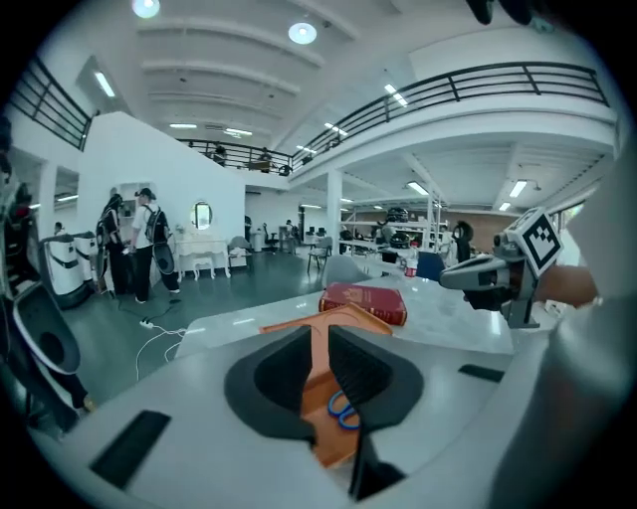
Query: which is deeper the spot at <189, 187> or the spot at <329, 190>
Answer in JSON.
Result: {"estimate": "spot at <329, 190>"}
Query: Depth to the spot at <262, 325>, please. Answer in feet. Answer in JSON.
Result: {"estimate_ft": 1.3}
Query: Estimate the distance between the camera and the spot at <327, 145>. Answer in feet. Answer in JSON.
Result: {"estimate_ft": 12.3}
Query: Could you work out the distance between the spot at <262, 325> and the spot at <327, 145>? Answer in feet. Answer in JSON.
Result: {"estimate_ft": 15.6}
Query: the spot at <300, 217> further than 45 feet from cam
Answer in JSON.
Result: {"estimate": false}
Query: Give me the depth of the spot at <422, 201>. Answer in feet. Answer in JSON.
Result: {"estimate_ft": 7.4}
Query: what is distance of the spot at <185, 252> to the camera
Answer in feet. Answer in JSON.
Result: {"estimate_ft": 7.3}
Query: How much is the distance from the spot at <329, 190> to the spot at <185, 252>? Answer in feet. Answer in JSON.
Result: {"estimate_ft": 10.8}
